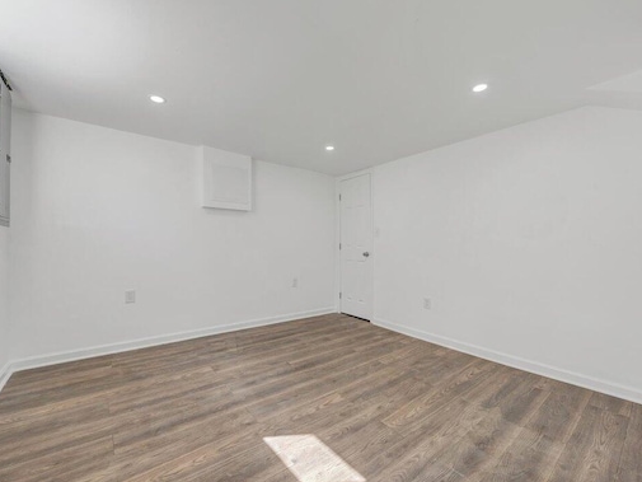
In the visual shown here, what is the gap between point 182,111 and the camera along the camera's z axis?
245 cm

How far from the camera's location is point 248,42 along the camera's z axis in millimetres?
1615

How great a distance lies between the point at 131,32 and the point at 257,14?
2.40 feet

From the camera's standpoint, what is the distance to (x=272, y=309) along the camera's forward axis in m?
3.93

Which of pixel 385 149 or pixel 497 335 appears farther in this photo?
pixel 385 149

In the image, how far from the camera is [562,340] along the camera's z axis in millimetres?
2327

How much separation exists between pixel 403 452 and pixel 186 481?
1.10 metres

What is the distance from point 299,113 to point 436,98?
1.13 metres

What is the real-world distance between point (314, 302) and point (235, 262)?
1438 mm

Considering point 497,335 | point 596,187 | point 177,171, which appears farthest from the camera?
point 177,171

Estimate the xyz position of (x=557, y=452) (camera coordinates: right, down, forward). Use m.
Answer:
(1.27, 1.14, 1.49)

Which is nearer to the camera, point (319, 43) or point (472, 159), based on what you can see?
point (319, 43)

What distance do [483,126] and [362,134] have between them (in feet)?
3.75

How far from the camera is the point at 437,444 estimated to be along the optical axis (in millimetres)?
1540

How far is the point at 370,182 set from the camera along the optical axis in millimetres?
4122

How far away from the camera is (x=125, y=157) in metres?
2.91

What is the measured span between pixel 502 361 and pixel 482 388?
668 mm

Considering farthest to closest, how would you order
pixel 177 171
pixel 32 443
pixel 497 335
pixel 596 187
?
pixel 177 171 → pixel 497 335 → pixel 596 187 → pixel 32 443

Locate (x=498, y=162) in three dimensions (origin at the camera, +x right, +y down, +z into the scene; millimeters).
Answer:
(1745, -767, 2782)

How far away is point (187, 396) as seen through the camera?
2.00m

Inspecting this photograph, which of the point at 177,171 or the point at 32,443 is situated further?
the point at 177,171

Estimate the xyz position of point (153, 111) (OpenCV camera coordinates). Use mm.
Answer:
(-1484, -1137, 2455)

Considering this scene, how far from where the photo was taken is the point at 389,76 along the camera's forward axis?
193cm
